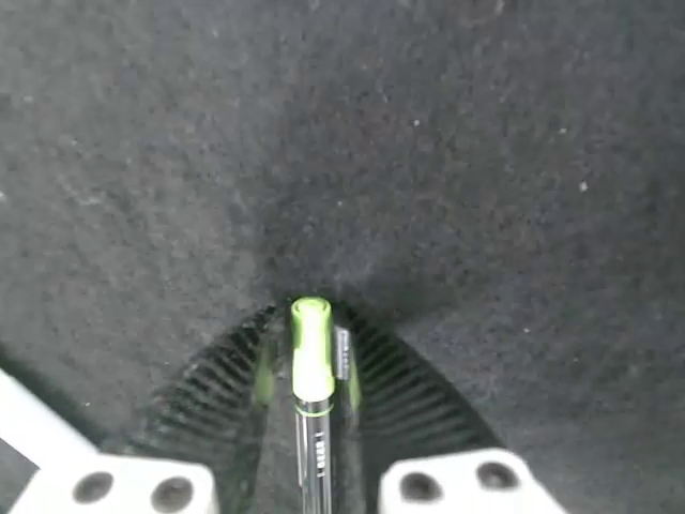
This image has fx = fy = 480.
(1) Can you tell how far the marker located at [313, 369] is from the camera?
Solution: Approximately 120 mm.
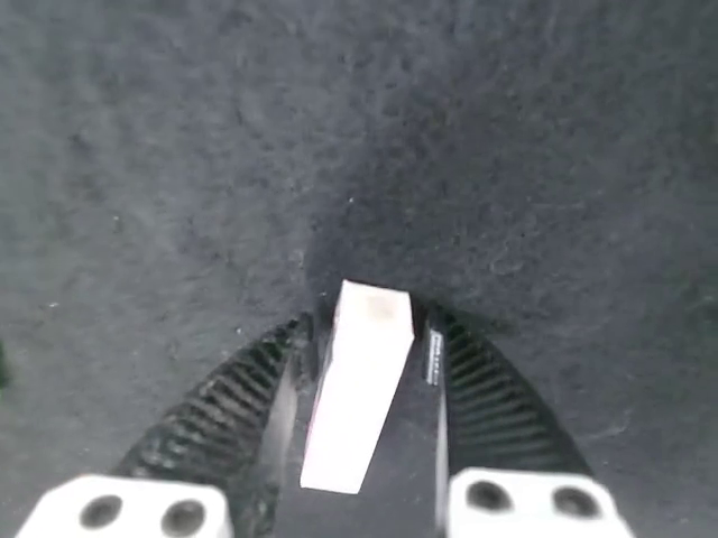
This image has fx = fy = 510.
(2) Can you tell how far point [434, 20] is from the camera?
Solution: Approximately 82 mm.
